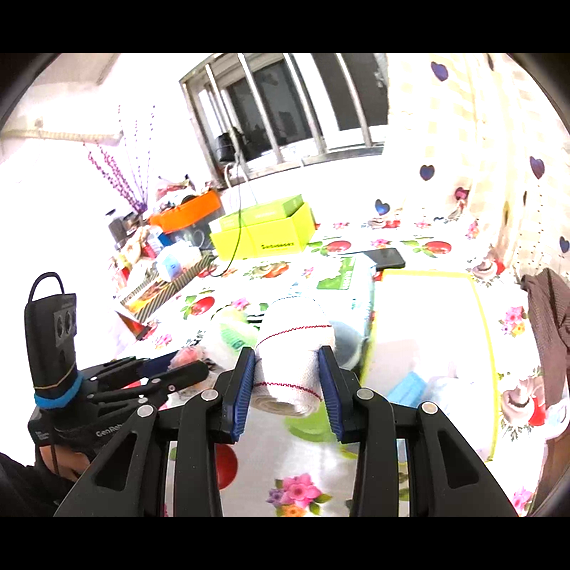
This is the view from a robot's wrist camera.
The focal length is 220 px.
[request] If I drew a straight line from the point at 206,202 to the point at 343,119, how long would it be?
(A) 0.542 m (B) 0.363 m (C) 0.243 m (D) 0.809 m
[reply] (A)
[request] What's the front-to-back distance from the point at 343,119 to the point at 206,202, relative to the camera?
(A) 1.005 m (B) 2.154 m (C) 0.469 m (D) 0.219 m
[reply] (D)
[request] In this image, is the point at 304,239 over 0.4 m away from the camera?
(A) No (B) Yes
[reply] (B)
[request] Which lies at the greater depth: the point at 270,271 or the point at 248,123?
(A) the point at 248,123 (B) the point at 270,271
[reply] (A)
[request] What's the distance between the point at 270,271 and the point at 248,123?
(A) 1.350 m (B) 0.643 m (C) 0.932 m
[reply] (B)
